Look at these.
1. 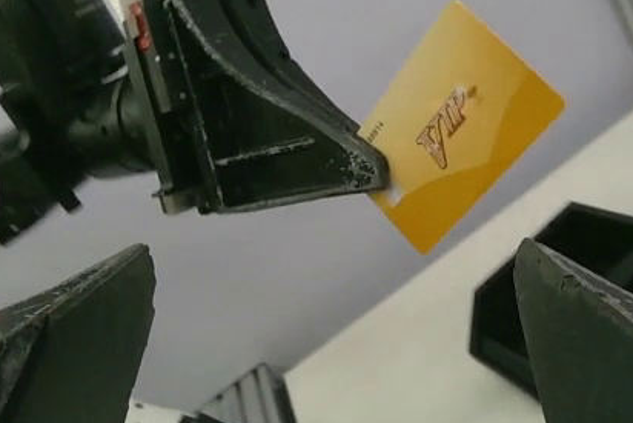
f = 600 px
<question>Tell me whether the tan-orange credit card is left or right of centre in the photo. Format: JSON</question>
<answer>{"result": "right"}</answer>
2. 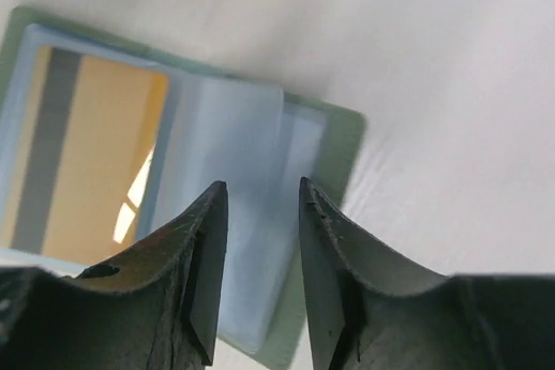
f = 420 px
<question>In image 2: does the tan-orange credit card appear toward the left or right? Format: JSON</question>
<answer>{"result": "left"}</answer>
